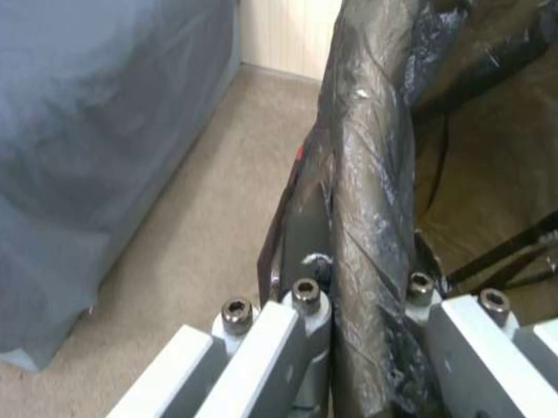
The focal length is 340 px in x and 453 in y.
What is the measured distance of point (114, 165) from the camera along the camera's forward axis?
501 mm

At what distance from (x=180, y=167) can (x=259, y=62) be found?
15.07 inches

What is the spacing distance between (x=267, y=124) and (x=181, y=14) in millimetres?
325

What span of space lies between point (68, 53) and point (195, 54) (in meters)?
0.259

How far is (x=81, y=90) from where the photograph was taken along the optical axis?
17.07 inches

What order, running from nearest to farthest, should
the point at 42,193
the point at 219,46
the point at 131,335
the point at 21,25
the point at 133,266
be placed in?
the point at 42,193, the point at 21,25, the point at 131,335, the point at 133,266, the point at 219,46

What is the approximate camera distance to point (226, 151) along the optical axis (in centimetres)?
82.8

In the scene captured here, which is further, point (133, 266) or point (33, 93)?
point (133, 266)

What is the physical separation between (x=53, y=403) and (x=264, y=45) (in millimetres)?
798

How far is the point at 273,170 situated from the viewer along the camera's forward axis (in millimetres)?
792

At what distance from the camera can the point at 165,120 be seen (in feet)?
1.999

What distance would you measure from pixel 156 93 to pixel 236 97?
0.412 meters

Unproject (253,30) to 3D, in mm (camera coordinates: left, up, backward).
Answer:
(71, 379, -982)

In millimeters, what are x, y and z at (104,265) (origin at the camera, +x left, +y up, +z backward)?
(262, -64, -527)

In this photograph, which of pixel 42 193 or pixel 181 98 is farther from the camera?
pixel 181 98

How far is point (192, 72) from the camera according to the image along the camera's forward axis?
668 mm

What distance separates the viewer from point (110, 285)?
0.619 metres

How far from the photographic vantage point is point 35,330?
41.2 centimetres

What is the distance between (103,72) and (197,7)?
26.2 centimetres

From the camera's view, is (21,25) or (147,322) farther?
(147,322)

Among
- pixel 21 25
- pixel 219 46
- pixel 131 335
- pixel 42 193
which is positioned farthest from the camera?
pixel 219 46

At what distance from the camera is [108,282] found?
0.623 meters

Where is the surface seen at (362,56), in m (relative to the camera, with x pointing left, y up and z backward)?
(-0.026, 0.036, -0.107)
